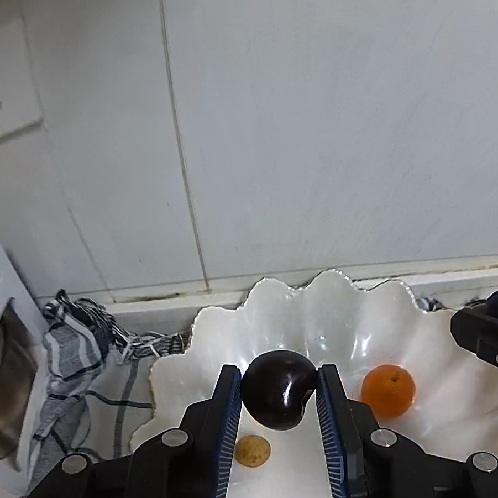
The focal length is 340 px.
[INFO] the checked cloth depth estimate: 28 centimetres
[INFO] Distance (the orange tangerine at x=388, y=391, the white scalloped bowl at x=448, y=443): 7 centimetres
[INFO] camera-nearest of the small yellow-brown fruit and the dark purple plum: the dark purple plum
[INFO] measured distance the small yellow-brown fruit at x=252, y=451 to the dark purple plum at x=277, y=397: 15 centimetres
